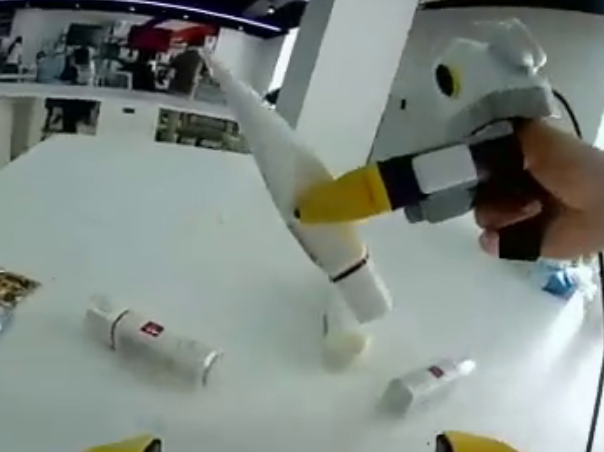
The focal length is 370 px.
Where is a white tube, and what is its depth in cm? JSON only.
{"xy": [288, 166], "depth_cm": 20.5}
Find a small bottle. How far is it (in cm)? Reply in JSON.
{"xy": [421, 384], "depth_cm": 28.8}
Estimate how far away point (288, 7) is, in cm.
471.0
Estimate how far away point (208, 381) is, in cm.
27.1
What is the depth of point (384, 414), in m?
0.288
